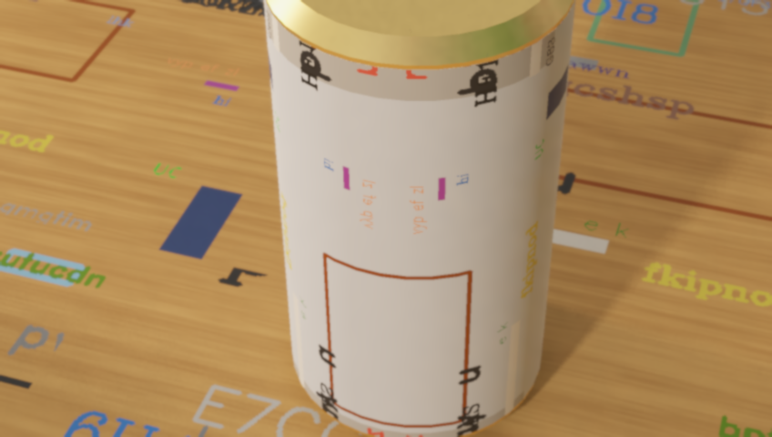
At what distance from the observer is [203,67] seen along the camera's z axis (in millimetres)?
468

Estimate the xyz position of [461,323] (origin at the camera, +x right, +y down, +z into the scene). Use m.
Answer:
(0.017, 0.024, 0.312)

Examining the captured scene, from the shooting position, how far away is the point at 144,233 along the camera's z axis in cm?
40.4

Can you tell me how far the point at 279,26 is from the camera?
277 mm

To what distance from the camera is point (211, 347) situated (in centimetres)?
36.9

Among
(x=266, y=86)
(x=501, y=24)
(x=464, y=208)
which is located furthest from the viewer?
(x=266, y=86)

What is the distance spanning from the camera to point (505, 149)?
0.28 m

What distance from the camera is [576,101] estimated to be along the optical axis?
451 millimetres

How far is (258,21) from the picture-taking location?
489mm

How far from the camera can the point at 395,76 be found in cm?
26.5

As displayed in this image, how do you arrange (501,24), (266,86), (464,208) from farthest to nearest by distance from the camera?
(266,86) > (464,208) > (501,24)

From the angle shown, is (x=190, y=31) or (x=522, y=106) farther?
(x=190, y=31)

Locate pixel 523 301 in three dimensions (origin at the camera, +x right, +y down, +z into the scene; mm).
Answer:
(32, 20, 321)

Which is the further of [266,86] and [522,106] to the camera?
[266,86]

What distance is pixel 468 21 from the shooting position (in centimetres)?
26.7

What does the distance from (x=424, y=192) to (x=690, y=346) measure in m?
0.12

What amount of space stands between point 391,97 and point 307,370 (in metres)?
0.10

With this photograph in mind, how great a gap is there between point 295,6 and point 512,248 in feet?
0.24

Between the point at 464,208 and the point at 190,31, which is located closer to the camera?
the point at 464,208

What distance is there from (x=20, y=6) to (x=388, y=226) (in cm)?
25.9

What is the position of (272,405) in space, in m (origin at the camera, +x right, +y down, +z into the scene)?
(-0.029, 0.049, 0.354)

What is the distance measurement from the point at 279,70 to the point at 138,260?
128 millimetres

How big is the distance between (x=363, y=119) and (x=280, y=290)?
121 mm
